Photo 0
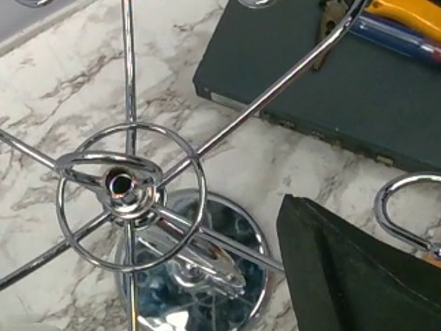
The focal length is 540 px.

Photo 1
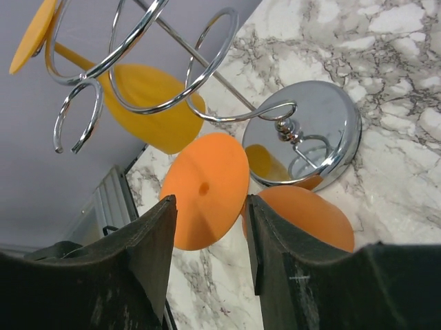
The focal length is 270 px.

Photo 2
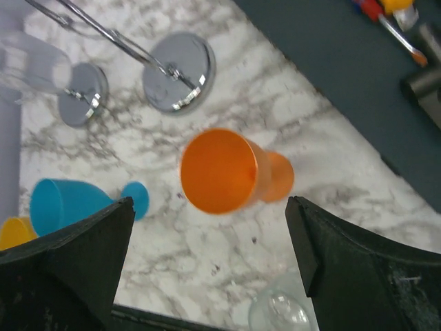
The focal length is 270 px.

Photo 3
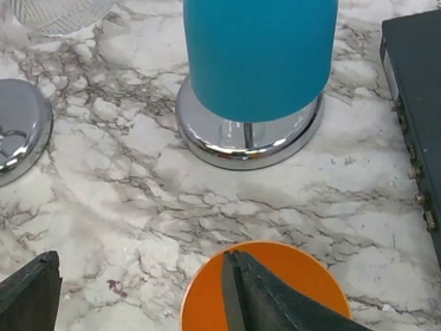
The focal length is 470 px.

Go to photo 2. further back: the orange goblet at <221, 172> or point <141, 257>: Point <141, 257>
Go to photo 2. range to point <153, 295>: 485 mm
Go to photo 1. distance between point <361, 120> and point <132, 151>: 489 mm
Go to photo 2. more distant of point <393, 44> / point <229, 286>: Point <229, 286>
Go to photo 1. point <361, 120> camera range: 288 mm
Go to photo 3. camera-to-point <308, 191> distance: 433 mm
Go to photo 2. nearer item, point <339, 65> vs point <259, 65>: Point <339, 65>
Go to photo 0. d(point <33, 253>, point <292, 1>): 355 mm
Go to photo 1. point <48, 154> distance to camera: 542 mm
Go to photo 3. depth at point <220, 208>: 439 mm
